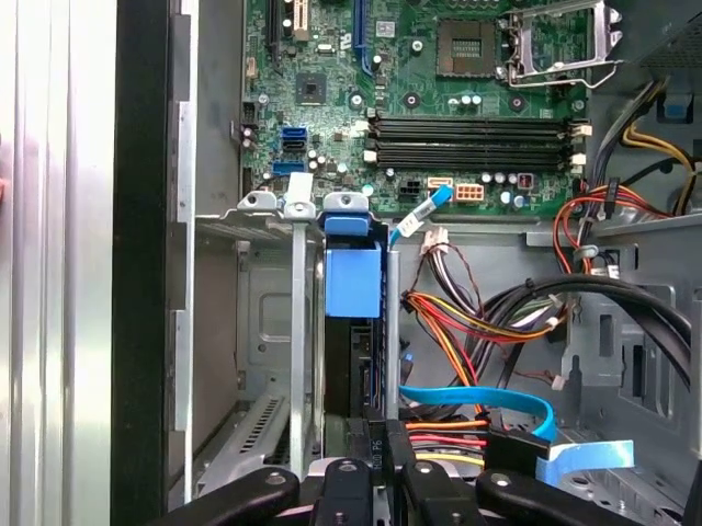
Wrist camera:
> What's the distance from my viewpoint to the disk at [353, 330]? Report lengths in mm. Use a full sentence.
Measured from the camera, the disk at [353, 330] is 173mm away.
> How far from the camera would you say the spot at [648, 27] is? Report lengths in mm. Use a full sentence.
The spot at [648, 27] lies at roughly 257mm from the camera.
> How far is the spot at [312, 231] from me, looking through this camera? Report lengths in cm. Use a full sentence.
The camera sees the spot at [312, 231] at a depth of 17.6cm.
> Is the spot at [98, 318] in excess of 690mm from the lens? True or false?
false
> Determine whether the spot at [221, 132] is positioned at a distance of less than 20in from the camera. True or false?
true
